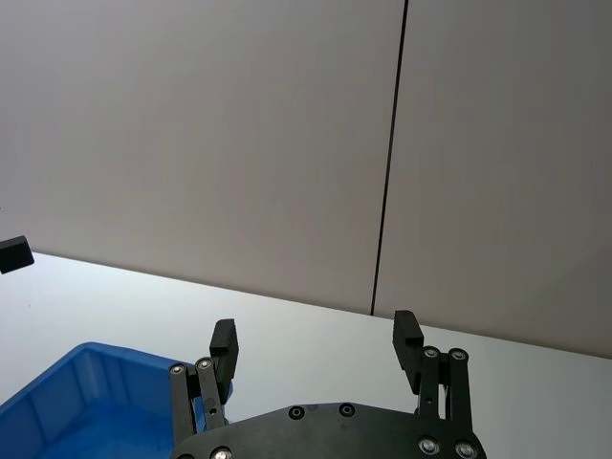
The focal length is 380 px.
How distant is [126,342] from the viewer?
0.509 meters

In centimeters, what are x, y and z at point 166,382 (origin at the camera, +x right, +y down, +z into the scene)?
(-13.7, 15.3, 37.4)

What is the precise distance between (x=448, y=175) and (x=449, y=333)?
0.756 ft

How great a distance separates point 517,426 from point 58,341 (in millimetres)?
577

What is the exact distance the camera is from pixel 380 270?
1.832ft

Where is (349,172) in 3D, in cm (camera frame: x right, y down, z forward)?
(6.2, -7.9, 51.6)

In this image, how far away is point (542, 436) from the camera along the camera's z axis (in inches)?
15.39

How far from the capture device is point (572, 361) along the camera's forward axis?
19.53 inches

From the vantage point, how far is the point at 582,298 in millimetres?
487

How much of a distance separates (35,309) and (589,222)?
774 millimetres

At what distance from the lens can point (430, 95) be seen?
1.481ft

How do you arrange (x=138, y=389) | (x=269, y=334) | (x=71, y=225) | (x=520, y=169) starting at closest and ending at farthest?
(x=138, y=389)
(x=520, y=169)
(x=269, y=334)
(x=71, y=225)

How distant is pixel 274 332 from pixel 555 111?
0.442m

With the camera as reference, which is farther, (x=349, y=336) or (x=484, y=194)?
(x=349, y=336)

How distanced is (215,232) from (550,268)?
0.485 meters

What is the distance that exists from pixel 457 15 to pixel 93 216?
2.107 ft

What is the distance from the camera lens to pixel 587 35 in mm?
386

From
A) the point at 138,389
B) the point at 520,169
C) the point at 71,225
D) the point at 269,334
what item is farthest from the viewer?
the point at 71,225

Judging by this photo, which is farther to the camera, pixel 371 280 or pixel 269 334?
pixel 371 280

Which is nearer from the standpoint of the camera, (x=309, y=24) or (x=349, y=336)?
(x=309, y=24)

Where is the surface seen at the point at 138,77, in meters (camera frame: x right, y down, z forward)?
(-0.244, -0.224, 0.549)

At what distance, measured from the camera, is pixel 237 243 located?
0.612 meters

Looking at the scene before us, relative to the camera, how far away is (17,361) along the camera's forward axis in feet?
1.551
